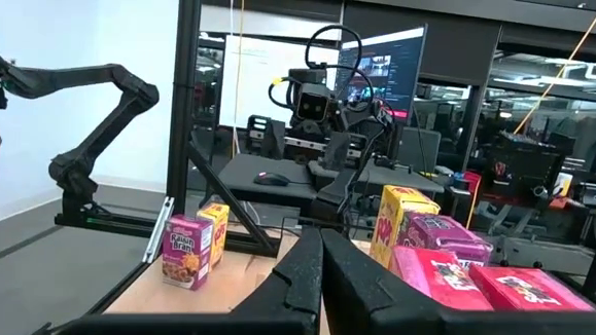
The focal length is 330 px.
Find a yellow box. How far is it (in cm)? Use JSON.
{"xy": [402, 199], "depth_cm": 34.5}
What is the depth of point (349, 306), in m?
0.071
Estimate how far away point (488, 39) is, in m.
3.395
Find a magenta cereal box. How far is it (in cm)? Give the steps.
Pixel: (432, 231)
Endpoints: (402, 223), (490, 253)
Size in the image = sqrt((490 - 402)^2 + (253 - 223)^2) = 93 px
Real size ≈ 7.3 cm
Depth = focal length * real size / size in the image = 330 * 7.3 / 93 = 25.9 cm
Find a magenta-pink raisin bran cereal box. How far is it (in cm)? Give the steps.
Pixel: (187, 234)
Endpoints: (183, 287), (189, 217)
Size in the image = sqrt((189 - 183)^2 + (287 - 217)^2) = 70 px
Real size ≈ 13.0 cm
Depth = focal length * real size / size in the image = 330 * 13.0 / 70 = 61.3 cm
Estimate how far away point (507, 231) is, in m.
3.360
